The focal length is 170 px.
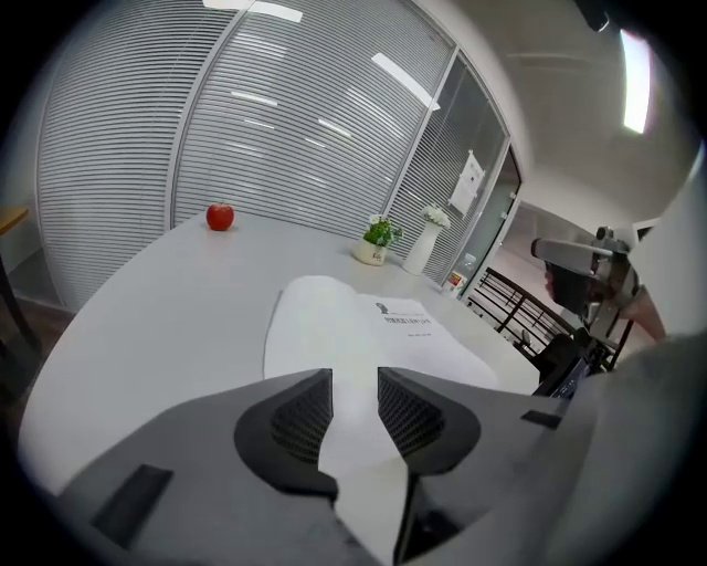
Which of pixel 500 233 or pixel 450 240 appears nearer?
pixel 450 240

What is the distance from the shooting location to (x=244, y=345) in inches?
6.62

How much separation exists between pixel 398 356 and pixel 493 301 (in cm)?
309.6

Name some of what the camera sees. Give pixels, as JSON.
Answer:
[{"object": "book", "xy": [354, 326]}]

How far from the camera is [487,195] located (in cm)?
128.9

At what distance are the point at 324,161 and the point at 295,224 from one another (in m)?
0.344

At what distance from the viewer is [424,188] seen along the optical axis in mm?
1004

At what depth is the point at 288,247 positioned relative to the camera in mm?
479

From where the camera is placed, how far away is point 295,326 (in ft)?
0.695

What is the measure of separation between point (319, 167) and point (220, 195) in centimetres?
48.1

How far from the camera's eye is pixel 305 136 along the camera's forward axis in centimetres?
59.1

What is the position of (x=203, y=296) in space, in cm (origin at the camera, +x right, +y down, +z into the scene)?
(-22.3, 1.7, 19.6)

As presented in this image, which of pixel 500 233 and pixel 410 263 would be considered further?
pixel 500 233

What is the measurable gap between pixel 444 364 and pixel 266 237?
0.575m

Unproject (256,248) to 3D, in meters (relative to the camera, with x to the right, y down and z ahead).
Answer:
(-0.255, -0.097, 0.393)

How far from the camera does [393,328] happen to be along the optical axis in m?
0.282

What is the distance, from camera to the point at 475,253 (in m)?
2.001
